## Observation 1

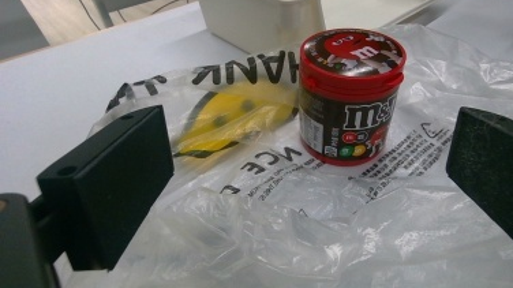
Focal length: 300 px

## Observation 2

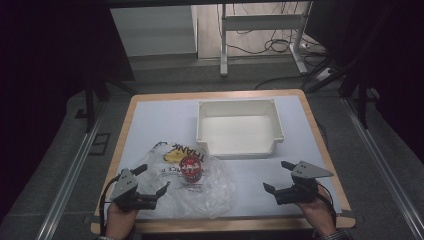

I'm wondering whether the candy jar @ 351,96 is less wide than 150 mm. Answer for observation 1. Yes
